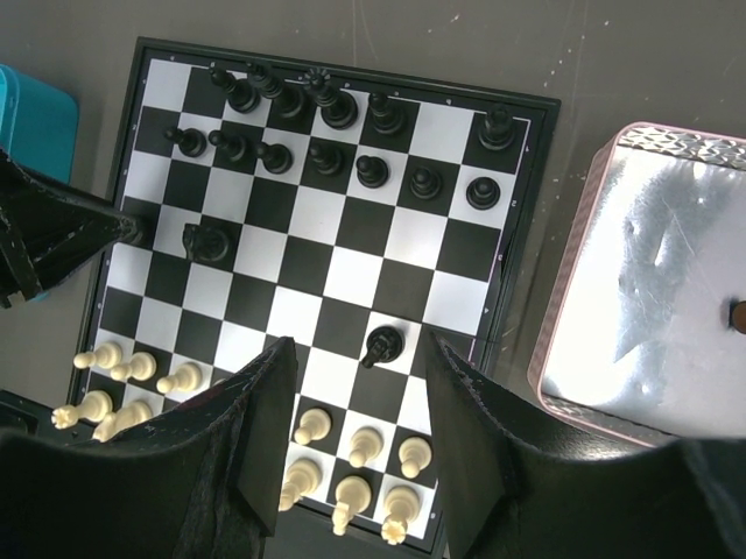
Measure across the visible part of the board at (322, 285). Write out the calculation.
Actual size ≈ 26.8 cm
Opposite edges: (145, 241), (497, 330)
Size in the image = √((497 − 145)² + (330 − 241)²) = 363 px
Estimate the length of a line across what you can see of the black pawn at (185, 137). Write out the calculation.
Actual size ≈ 2.6 cm
Opposite edges: (174, 127), (202, 152)
Size in the image = √((202 − 174)² + (152 − 127)²) = 38 px
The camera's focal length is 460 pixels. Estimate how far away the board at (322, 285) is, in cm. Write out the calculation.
Depth = focal length × actual size / size in the image = 460 × 26.8 / 363 = 34.0 cm
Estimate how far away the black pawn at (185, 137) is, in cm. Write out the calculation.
Depth = focal length × actual size / size in the image = 460 × 2.6 / 38 = 31.5 cm
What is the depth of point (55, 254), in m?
0.275
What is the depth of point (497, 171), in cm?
29.3
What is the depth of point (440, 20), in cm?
31.9
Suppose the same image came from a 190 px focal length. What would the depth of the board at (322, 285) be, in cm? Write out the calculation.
Depth = focal length × actual size / size in the image = 190 × 26.8 / 363 = 14.0 cm
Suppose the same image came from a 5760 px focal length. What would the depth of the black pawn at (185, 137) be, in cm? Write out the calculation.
Depth = focal length × actual size / size in the image = 5760 × 2.6 / 38 = 394.1 cm
